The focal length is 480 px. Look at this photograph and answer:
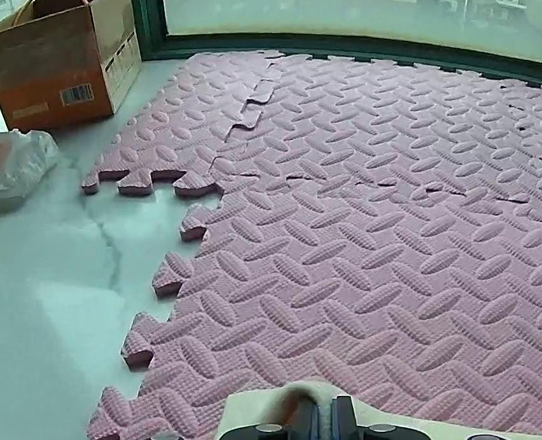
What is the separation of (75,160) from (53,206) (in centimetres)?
7.7

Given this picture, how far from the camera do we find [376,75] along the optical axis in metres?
0.55

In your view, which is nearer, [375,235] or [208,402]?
[208,402]

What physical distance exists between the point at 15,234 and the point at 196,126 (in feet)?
0.67

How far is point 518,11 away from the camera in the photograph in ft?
1.80

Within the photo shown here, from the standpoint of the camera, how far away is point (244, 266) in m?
0.32

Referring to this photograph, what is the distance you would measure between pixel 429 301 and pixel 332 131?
0.22 metres

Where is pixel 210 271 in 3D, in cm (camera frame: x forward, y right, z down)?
(31.5, -4.1, 3.4)

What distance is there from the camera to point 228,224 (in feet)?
1.16

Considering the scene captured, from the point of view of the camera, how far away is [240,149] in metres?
0.43

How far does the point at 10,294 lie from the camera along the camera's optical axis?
1.072 feet

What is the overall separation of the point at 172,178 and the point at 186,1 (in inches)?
14.90

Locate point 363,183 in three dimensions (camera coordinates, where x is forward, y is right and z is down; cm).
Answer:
(38.3, 7.5, -3.0)

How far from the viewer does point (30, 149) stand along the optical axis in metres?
0.42

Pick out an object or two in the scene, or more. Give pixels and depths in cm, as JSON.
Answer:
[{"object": "plastic bag", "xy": [2, 156], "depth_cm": 41.0}, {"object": "pink foam mat", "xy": [450, 258], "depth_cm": 30.8}, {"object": "cardboard box", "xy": [66, 54], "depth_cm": 48.3}]

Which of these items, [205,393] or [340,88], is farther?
[340,88]

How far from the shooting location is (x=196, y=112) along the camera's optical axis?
499mm

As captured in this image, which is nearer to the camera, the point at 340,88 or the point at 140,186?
the point at 140,186
